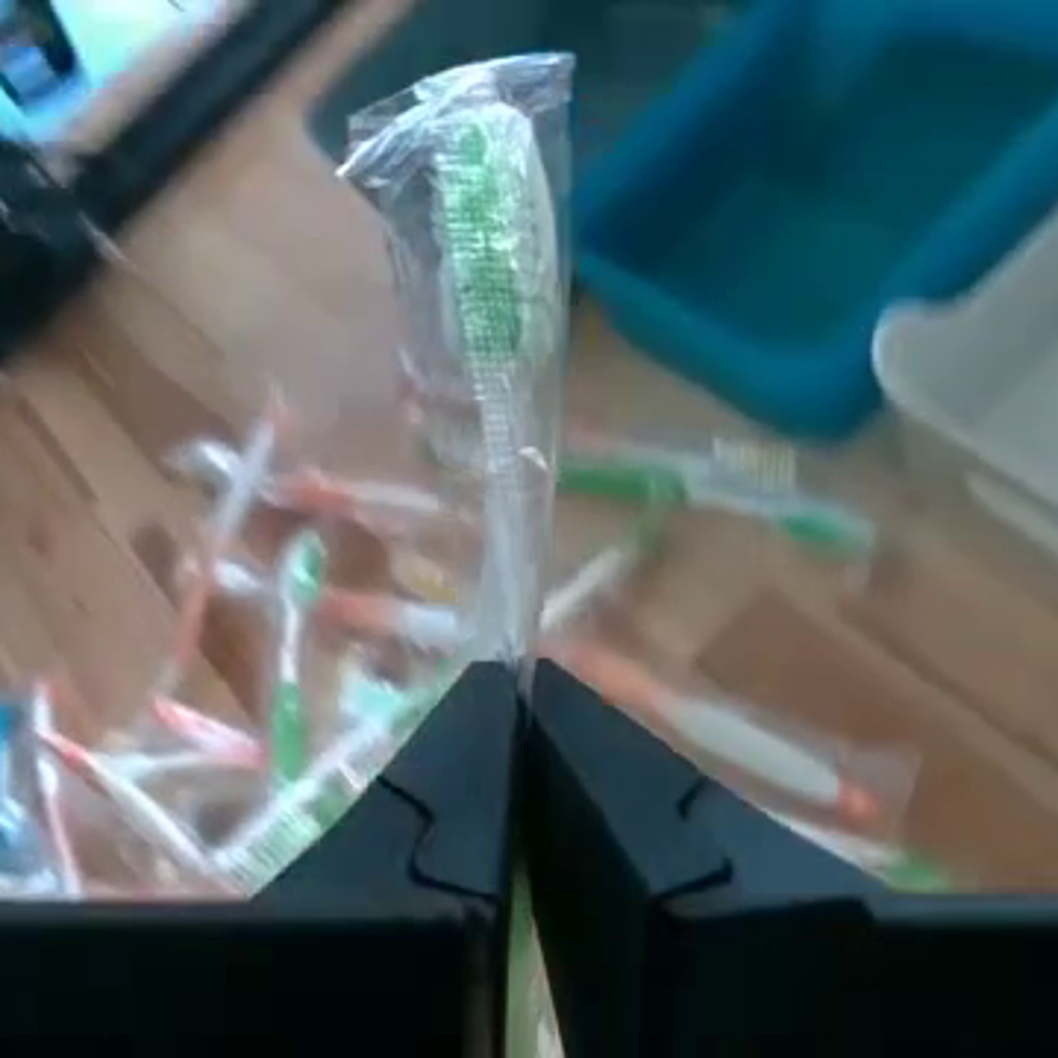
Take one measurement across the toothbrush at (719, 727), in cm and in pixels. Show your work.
True span: about 11.1 cm
Endpoints: (556, 646), (879, 808)
Span in the image = sqrt((879 - 556)^2 + (808 - 646)^2) = 361 px
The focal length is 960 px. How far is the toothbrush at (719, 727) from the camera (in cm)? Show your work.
Distance from the camera = focal length * true span / span in the image = 960 * 11.1 / 361 = 29.5 cm
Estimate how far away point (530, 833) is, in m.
0.089
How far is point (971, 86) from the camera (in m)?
0.365
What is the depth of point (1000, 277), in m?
0.264
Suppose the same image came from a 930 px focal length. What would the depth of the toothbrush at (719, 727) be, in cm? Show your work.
Distance from the camera = focal length * true span / span in the image = 930 * 11.1 / 361 = 28.6 cm
